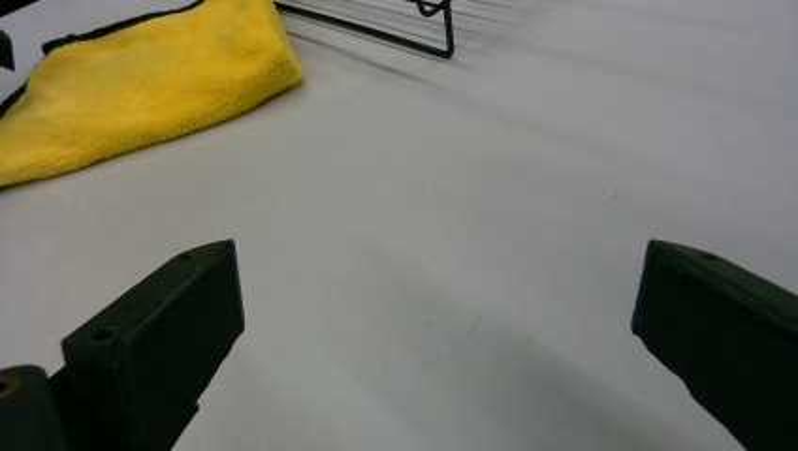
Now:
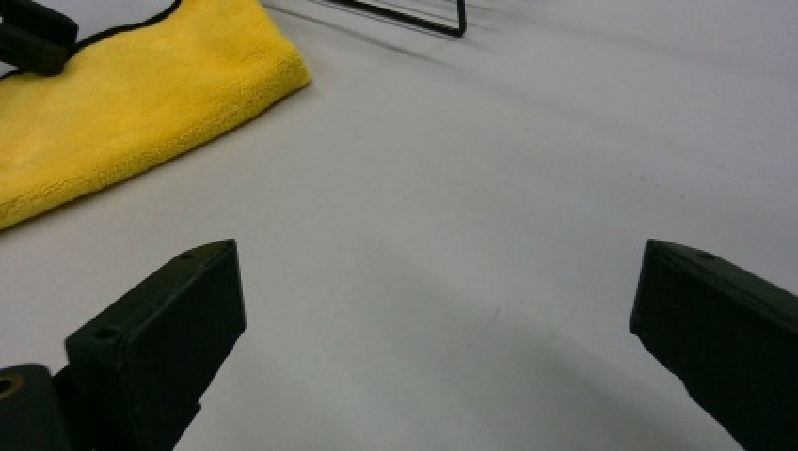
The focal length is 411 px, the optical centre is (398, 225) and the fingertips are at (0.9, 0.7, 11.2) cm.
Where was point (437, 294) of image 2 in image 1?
[422, 302]
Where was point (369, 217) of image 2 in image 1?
[359, 223]
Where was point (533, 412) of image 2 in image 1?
[509, 415]
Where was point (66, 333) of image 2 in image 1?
[62, 333]
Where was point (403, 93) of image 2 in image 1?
[393, 109]
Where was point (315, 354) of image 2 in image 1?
[305, 359]
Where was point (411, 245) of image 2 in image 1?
[398, 253]
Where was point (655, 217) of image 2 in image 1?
[626, 232]
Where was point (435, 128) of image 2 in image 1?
[423, 144]
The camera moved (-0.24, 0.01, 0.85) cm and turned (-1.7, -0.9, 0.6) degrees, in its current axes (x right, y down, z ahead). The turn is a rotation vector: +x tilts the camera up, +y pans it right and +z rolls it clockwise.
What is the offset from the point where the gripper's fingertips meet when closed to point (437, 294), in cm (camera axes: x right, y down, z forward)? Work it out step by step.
Same point in image 1: (422, 302)
Lens distortion: small
Without the rotation = (422, 302) rotated by (1.7, 0.9, -0.6) degrees = (429, 289)
Disparity in x = 429 - 437 = -8 px, too small to triangulate
Estimated depth ≈ 14.7 cm
Right of the camera = (x - centre x) × depth / focal length = (437 - 398) × 14.7 / 411 = 1.4 cm
Down from the camera = (y - centre y) × depth / focal length = (294 - 225) × 14.7 / 411 = 2.5 cm
Offset = (right, down, depth) - fingertips = (1.4, 2.5, 14.7) - (0.9, 0.7, 11.2) = (0.5, 1.8, 3.5) cm
Is that point where the fingertips would close? no
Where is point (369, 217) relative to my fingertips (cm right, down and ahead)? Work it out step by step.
Same point in image 1: (359, 223)
Lens distortion: small
Without the rotation = (359, 223) rotated by (1.7, 0.9, -0.6) degrees = (365, 211)
Disparity in y = 211 - 217 = -6 px, too small to triangulate
Estimated depth ≈ 17.3 cm
Right of the camera = (x - centre x) × depth / focal length = (369 - 398) × 17.3 / 411 = -1.2 cm
Down from the camera = (y - centre y) × depth / focal length = (217 - 225) × 17.3 / 411 = -0.3 cm
Offset = (right, down, depth) - fingertips = (-1.2, -0.3, 17.3) - (0.9, 0.7, 11.2) = (-2.1, -1.0, 6.1) cm
Is that point where the fingertips would close? no
